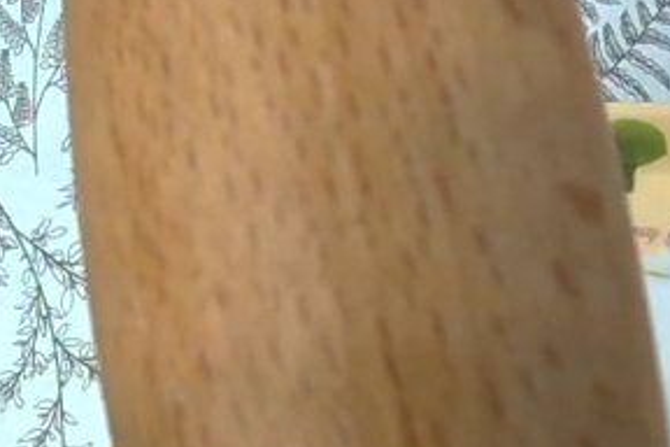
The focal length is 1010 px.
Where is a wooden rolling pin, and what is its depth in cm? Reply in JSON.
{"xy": [371, 306], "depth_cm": 6.8}
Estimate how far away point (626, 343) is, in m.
0.072
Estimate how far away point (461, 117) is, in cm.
7.2
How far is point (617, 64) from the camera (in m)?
0.256
